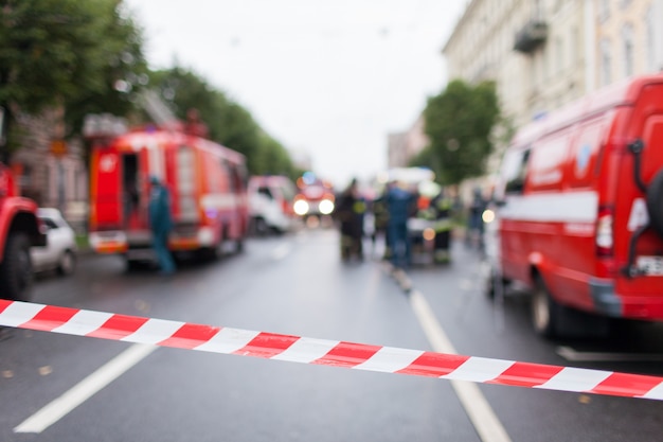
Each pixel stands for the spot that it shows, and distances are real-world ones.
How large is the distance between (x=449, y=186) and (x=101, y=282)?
36.2m

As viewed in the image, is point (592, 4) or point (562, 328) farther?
point (592, 4)

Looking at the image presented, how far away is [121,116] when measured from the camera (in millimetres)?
22234

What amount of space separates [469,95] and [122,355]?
135 feet

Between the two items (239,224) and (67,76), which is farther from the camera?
(239,224)

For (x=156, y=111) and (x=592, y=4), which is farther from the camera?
(x=156, y=111)

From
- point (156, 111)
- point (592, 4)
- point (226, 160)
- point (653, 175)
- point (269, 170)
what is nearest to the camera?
point (653, 175)

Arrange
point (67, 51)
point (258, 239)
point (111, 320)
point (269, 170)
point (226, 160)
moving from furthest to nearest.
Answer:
point (269, 170)
point (258, 239)
point (226, 160)
point (67, 51)
point (111, 320)

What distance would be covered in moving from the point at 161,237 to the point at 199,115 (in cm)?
3159

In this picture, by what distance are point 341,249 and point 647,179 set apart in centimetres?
1189

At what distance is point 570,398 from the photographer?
4.76m

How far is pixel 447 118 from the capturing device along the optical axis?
45.8m

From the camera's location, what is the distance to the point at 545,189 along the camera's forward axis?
689cm

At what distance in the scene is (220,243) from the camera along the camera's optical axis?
1633cm

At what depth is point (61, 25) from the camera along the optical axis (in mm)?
14219

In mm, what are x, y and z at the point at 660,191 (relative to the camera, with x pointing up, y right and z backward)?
(214, 2371, -5141)

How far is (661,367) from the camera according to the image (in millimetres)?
5668

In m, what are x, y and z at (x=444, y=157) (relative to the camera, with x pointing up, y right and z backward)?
(4.10, 7.27, -45.97)

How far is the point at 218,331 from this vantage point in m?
3.37

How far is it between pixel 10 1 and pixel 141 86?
12011mm

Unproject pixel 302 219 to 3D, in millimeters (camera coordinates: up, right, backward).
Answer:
(64, -1748, -42781)

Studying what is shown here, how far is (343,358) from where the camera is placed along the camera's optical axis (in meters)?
3.20

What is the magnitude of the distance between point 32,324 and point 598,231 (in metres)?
4.03
